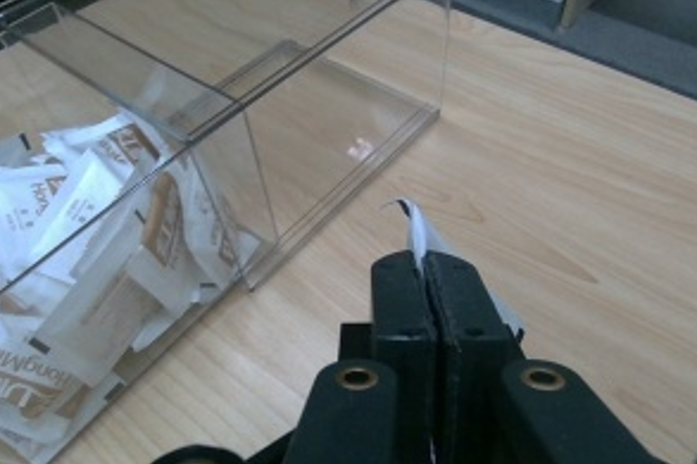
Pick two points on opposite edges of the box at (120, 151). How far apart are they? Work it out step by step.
Real size ~ 17.7 cm
Endpoints: (0, 8), (233, 287)
Apparent size = sqrt((233 - 0)**2 + (287 - 8)**2) = 363 px
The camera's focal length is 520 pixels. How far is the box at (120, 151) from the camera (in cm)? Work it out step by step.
Depth = focal length * real size / apparent size = 520 * 17.7 / 363 = 25.4 cm
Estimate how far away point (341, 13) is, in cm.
36.3
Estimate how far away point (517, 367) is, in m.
0.073
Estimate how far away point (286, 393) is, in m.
0.252
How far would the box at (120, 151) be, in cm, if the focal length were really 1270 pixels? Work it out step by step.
Depth = focal length * real size / apparent size = 1270 * 17.7 / 363 = 61.9 cm
